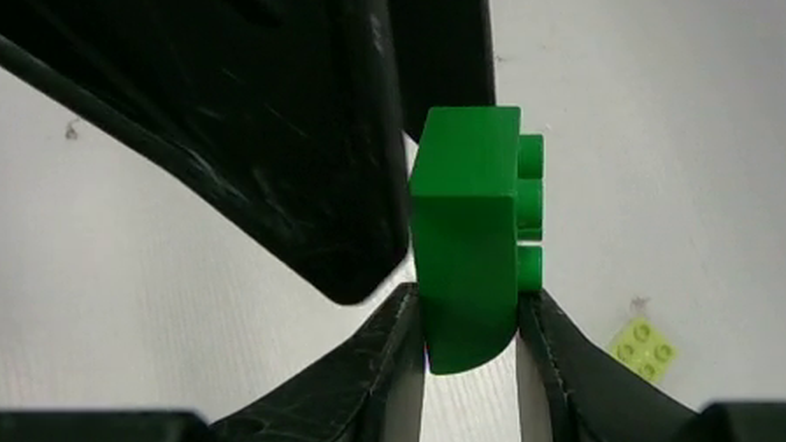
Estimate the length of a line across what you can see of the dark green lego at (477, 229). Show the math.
Physical span ~ 5.2 cm
Opposite edges: (477, 107), (477, 365)
Span in the image = 365 - 107 = 258 px
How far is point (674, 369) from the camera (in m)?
0.411
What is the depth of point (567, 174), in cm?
45.1
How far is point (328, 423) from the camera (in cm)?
7.5
